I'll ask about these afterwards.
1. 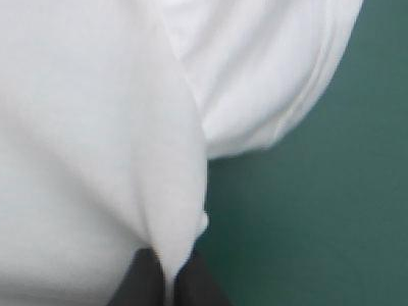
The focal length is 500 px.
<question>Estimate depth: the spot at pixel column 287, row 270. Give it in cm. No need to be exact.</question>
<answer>24</answer>
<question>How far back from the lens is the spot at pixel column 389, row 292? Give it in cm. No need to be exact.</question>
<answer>24</answer>
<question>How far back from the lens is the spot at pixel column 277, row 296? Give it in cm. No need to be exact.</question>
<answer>24</answer>
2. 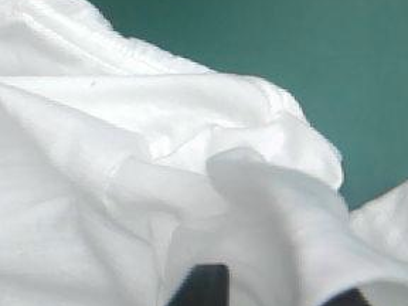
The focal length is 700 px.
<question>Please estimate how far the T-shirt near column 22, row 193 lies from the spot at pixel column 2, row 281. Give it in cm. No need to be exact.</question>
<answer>3</answer>
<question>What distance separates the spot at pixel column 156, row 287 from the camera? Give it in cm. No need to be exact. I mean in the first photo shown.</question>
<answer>10</answer>
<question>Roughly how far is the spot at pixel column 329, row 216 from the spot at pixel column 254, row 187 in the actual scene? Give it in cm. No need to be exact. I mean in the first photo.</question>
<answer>4</answer>
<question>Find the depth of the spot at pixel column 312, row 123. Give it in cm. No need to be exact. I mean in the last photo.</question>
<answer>25</answer>
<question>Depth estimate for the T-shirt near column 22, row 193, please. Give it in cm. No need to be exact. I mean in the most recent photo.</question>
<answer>24</answer>
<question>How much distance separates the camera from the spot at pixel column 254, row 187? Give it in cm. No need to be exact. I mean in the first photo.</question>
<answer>24</answer>
